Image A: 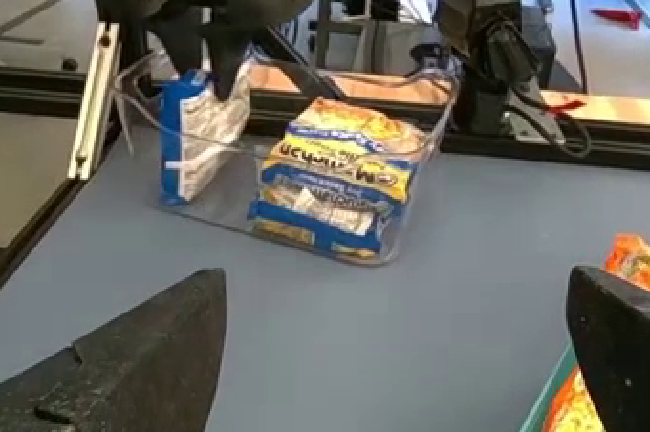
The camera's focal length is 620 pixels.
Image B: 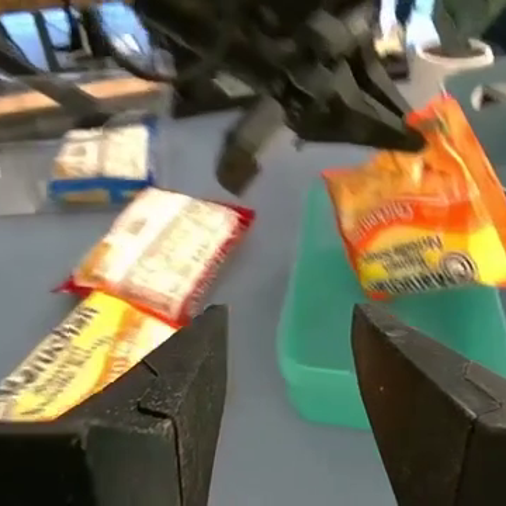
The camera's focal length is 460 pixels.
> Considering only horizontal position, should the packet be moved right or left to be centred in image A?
right
